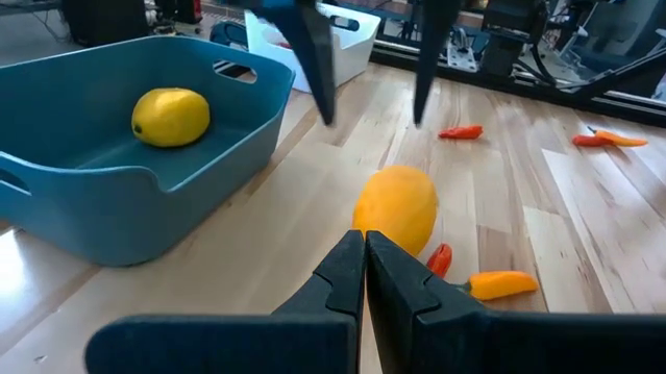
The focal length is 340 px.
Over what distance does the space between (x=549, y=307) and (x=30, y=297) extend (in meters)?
0.304

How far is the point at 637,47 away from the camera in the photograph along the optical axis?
113.82 inches

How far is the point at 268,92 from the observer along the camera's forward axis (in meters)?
0.305

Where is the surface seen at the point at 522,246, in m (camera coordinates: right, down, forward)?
(0.149, 0.047, 0.261)

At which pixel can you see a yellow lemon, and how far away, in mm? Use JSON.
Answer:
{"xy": [173, 114], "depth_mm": 279}

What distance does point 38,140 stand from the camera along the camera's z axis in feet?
0.765

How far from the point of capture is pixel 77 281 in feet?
0.616

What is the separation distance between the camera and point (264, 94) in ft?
1.011

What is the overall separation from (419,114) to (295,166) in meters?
0.142

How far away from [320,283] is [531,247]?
251 millimetres

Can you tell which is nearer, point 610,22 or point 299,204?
point 299,204

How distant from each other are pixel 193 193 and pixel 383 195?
11.5cm

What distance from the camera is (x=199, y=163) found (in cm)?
29.2

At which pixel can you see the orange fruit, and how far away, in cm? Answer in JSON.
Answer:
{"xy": [396, 206], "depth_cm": 20.3}

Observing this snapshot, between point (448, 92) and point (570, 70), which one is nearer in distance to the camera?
point (448, 92)

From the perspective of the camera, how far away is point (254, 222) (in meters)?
0.245

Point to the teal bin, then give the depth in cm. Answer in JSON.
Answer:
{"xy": [124, 196], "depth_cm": 15.8}

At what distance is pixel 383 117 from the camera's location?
0.426 metres

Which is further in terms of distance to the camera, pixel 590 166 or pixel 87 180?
pixel 590 166

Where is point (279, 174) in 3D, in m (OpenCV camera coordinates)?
(-0.047, -0.011, 0.297)
